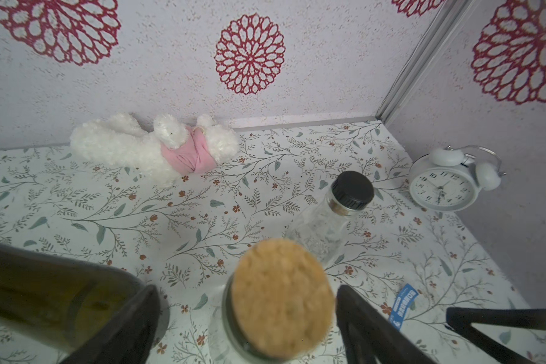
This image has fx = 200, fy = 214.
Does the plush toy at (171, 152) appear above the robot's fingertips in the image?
Yes

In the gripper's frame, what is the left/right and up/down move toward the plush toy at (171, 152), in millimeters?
Left 147 mm; down 43 mm

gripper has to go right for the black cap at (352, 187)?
Yes

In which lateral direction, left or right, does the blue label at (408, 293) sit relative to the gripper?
Right

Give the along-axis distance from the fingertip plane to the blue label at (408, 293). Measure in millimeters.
172 mm

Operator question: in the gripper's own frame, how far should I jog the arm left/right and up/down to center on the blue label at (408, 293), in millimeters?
Right 280 mm; down 242 mm

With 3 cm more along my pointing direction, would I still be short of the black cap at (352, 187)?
Yes

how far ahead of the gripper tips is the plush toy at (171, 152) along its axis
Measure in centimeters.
30.3 cm

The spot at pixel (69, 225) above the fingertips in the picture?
Yes

